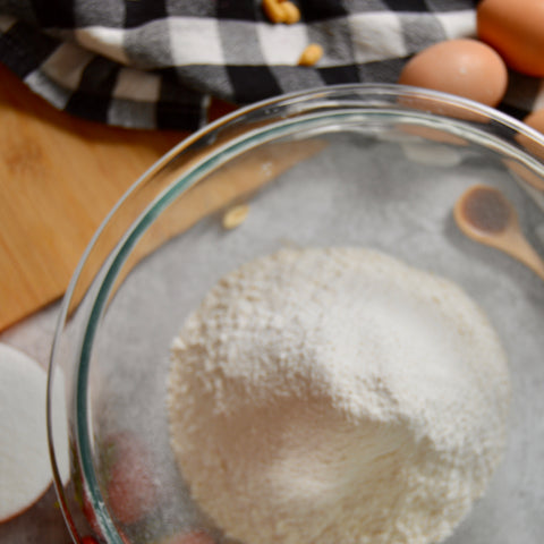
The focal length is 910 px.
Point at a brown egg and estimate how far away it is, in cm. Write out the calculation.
Location: (459, 70)
Edges: (407, 64), (507, 76)
Size in pixels = sqrt((507 - 407)**2 + (76 - 64)**2) = 101 px
Actual size ~ 5.3 cm
Depth = focal length * actual size / size in pixels = 910 * 5.3 / 101 = 47.8 cm
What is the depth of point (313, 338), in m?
0.427
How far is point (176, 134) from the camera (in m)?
0.498
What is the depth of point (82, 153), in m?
0.490
